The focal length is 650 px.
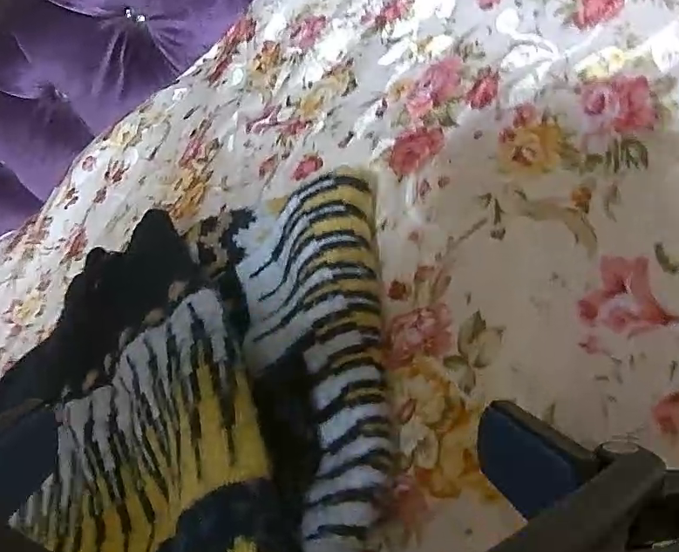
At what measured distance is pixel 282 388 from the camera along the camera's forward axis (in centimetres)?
18.3

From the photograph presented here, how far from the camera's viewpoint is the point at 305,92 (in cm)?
30.1

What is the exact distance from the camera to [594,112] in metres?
0.180

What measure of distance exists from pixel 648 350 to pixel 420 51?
0.542 feet

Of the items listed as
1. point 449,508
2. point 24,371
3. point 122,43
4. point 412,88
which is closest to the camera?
point 449,508

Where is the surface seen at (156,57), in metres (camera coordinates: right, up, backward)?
(-0.128, 0.155, -0.431)

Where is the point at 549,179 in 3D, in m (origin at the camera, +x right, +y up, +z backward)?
(0.061, 0.027, -0.180)

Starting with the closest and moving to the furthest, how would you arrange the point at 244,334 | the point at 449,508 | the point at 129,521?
the point at 449,508 < the point at 129,521 < the point at 244,334

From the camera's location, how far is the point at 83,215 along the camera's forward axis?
406mm

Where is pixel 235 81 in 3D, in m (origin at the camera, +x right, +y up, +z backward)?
(-0.058, 0.112, -0.358)

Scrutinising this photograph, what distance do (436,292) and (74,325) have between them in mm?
176

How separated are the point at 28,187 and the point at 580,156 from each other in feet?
1.603

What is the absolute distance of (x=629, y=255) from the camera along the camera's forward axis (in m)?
0.152

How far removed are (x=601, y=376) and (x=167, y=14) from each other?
1.252 feet

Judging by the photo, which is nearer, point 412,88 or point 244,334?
point 244,334

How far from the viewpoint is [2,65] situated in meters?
0.444

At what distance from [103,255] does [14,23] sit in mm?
254

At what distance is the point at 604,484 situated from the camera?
0.263 ft

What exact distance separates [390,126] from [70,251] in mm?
250

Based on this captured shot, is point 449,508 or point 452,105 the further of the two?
point 452,105

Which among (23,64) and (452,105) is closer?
(452,105)

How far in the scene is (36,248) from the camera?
42.6cm

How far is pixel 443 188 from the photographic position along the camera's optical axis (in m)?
0.206
